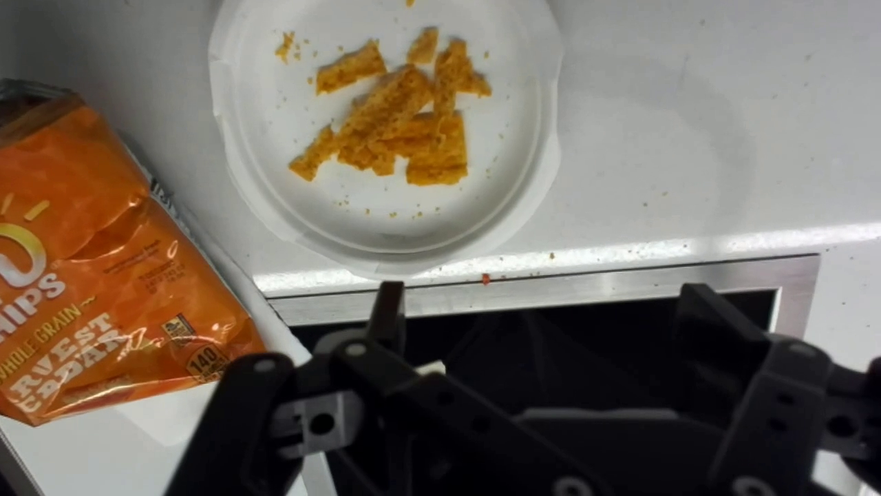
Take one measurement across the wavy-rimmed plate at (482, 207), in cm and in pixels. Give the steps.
True span ~ 14.0 cm
Edge pixels: (224, 138), (557, 138)
Span in the image = 557 - 224 = 333 px
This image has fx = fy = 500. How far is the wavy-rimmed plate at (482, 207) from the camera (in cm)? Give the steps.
Distance = focal length * true span / span in the image = 500 * 14.0 / 333 = 21.0 cm
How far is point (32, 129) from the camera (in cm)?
16.8
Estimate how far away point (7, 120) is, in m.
0.221
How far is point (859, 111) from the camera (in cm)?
21.4
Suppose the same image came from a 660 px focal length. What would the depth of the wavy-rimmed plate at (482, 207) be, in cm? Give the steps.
Distance = focal length * true span / span in the image = 660 * 14.0 / 333 = 27.7 cm
